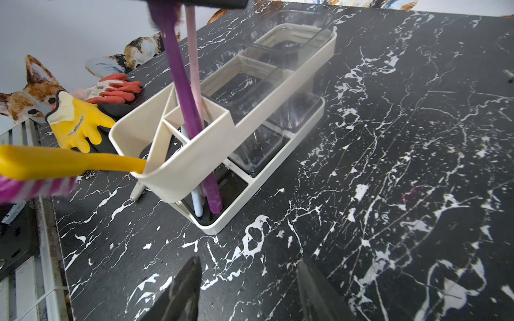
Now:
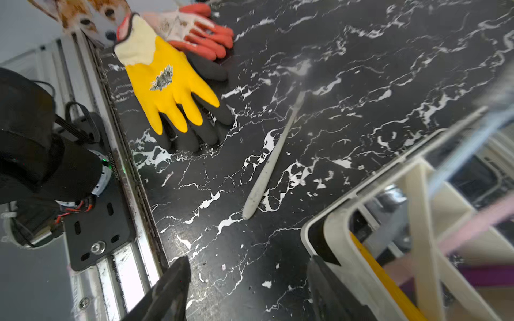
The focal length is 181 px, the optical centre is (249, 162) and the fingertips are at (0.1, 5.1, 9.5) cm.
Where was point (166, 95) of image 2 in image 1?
[77, 133]
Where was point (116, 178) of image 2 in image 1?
[30, 207]
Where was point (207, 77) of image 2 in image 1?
[115, 114]
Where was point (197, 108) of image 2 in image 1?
[99, 134]
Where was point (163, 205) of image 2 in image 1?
[67, 215]
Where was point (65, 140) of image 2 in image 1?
out of view
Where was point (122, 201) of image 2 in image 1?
[31, 223]
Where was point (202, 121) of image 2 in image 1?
[101, 140]
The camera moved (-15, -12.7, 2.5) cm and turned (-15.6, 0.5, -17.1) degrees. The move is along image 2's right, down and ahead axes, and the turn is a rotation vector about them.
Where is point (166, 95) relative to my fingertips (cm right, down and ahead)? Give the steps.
Same point in image 1: (77, 133)
Lens distortion: small
Corrected for the turn = (77, 133) rotated by (15.6, -0.5, 17.1) degrees = (77, 20)
Parallax in x = 77 - 166 = -89 px
Pixels from centre = 77 - 249 = -172 px
Depth = (focal length × move right - pixels from centre × move ahead) / parallax = (181 × (-15) - (-172) × 2.5) / (-89) = (-2715 - (-430)) / (-89) = -2285 / (-89) = 25.7 cm
Right of the camera ≈ -11.7 cm
Down from the camera ≈ -8.9 cm
Offset = (right, down, depth) - fingertips = (-11.7, -8.9, 25.7) - (0.1, 5.1, 9.5) = (-11.8, -14.0, 16.2) cm
Is that point where the fingertips would close? no
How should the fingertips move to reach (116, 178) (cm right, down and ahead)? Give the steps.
Same point in image 1: (30, 207)
Lens distortion: small
Corrected for the turn = (30, 207) rotated by (15.6, -0.5, 17.1) degrees = (26, 90)
Parallax in x = 26 - 116 = -90 px
Pixels from centre = 26 - 249 = -223 px
Depth = (focal length × move right - pixels from centre × move ahead) / parallax = (181 × (-15) - (-223) × 2.5) / (-90) = (-2715 - (-557.5)) / (-90) = -2157.5 / (-90) = 24.0 cm
Right of the camera = (x - centre x) × depth / focal length = (116 - 249) × 24.0 / 181 = -17.6 cm
Down from the camera = (y - centre y) × depth / focal length = (178 - 162) × 24.0 / 181 = 2.1 cm
Offset = (right, down, depth) - fingertips = (-17.6, 2.1, 24.0) - (0.1, 5.1, 9.5) = (-17.7, -3.0, 14.5) cm
Is that point where the fingertips would close? no
